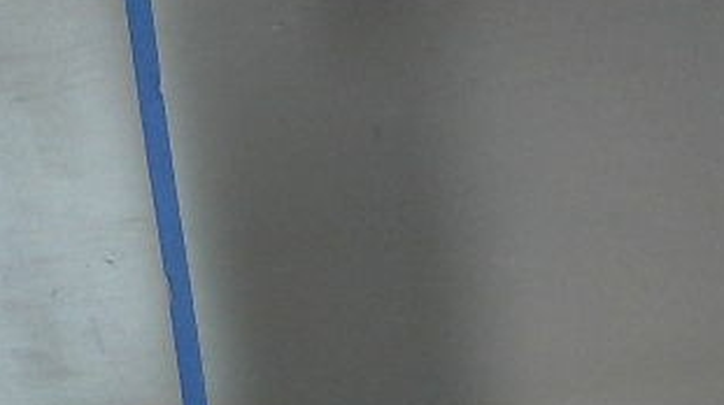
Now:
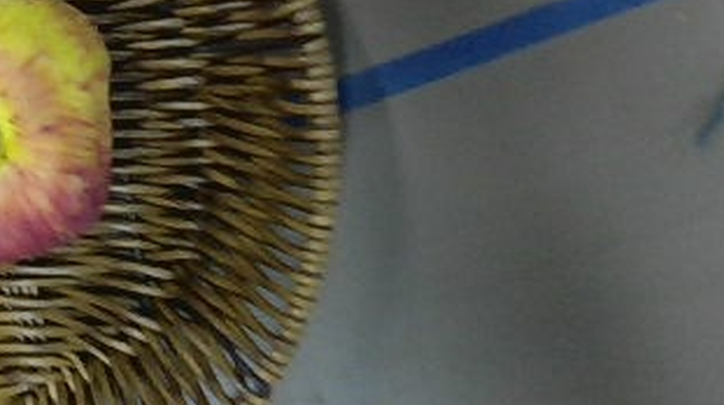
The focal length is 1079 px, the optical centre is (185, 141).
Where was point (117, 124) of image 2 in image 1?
out of view
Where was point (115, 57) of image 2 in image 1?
out of view
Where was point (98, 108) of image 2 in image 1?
out of view
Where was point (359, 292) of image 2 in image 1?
out of view
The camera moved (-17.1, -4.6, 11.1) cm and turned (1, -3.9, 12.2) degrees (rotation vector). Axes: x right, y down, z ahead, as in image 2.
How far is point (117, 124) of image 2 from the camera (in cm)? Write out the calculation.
In image 1: out of view, so can't triangulate
Depth by eye ≈ 31.0 cm
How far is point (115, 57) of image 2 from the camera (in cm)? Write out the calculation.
In image 1: out of view, so can't triangulate
Depth by eye ≈ 30.6 cm
